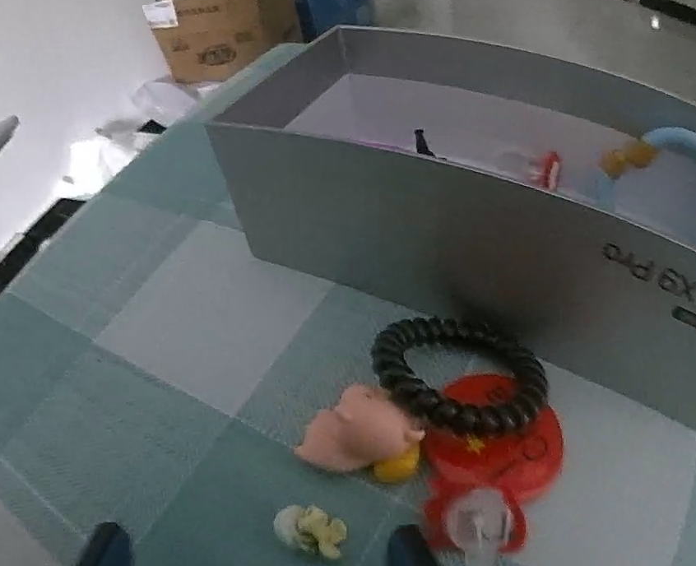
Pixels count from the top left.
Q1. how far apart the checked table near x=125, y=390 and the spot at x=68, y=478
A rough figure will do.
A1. Around 4 cm.

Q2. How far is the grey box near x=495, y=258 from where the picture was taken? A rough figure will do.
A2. Around 14 cm.

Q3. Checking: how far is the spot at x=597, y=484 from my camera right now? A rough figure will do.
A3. Around 13 cm.

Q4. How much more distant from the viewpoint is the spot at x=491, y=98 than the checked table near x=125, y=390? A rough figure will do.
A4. Around 4 cm.

